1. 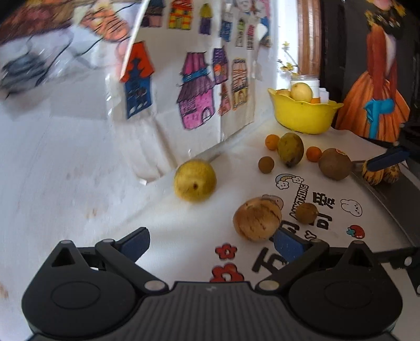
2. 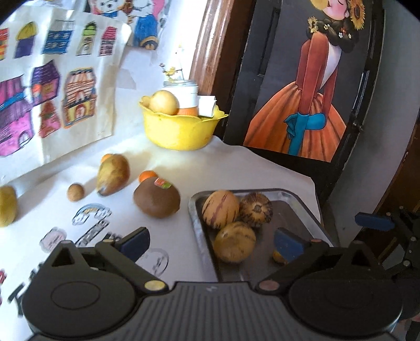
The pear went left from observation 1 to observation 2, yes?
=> yes
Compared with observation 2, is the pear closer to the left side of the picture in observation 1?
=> no
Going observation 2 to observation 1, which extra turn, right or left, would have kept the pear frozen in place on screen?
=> right
